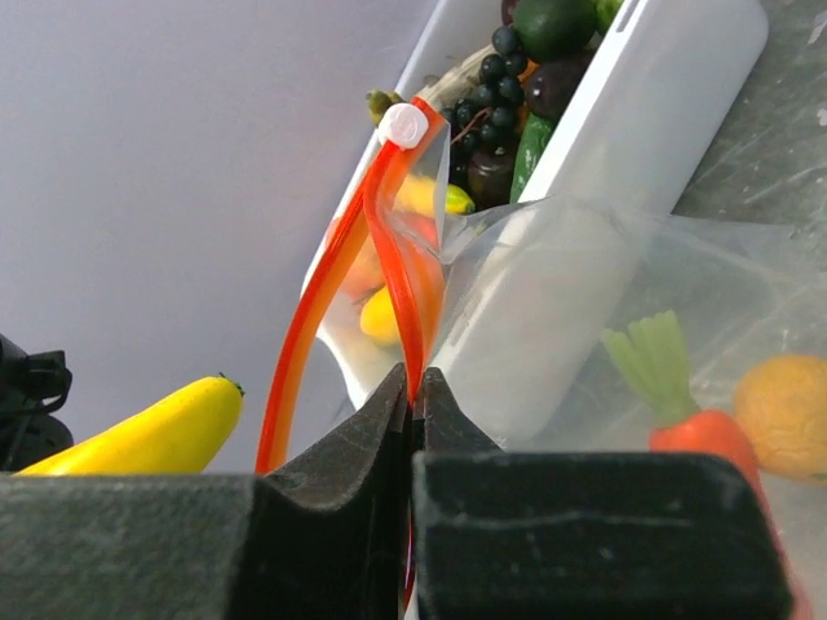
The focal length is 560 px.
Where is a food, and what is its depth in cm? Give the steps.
Pixel: (548, 44)
Edge pixels: (517, 31), (595, 31)
Span in pixels = 595 - 517 = 78 px
Actual span ~ 5.5 cm
Depth = focal length * actual span / span in pixels = 560 * 5.5 / 78 = 39.5 cm
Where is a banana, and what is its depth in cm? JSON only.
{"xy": [168, 439], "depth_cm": 14.8}
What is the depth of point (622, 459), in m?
0.04
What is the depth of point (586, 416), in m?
0.42
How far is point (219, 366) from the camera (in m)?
0.67
